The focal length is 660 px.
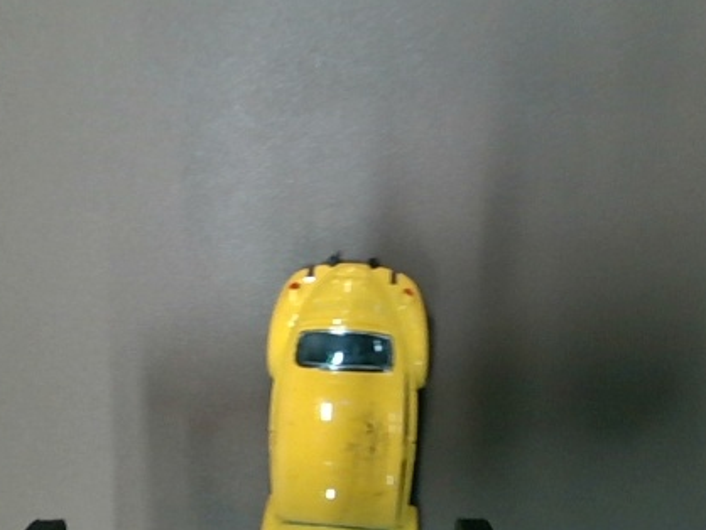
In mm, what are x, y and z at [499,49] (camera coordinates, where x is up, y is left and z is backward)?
(57, -39, -180)

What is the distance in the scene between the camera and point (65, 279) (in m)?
0.192

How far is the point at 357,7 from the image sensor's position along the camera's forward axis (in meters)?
0.180

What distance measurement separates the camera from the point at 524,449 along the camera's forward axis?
19.3cm

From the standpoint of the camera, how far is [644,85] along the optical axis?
179 mm

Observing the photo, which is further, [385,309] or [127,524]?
[127,524]

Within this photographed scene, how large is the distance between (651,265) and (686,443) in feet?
0.172

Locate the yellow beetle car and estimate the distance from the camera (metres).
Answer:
(342, 436), 0.156 metres

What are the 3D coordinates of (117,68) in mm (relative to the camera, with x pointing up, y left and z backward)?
(57, 68, -185)

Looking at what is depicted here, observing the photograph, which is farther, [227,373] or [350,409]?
[227,373]

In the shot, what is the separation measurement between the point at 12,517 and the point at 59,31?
0.153 meters

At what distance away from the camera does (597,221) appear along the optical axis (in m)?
0.184

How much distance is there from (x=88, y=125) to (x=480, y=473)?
0.153m

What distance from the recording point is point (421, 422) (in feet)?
0.630

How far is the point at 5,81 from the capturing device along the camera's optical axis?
187 millimetres

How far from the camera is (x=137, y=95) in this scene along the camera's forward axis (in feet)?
0.608

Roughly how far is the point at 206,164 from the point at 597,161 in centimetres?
10.8
